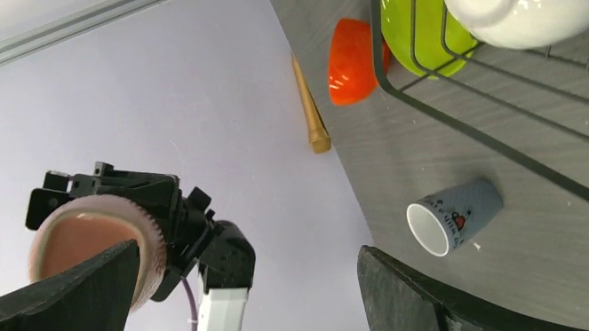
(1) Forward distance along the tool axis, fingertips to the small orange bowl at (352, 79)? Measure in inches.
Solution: ~13.3 inches
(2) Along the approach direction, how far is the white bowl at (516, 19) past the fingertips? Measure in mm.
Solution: ~156 millimeters
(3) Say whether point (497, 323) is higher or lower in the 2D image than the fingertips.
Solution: lower
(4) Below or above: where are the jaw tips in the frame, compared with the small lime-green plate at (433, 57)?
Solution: below
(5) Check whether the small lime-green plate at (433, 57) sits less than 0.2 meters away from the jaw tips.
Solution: nope
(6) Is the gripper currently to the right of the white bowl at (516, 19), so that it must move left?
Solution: nope
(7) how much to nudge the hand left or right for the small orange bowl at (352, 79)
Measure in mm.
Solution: 123 millimeters to the right
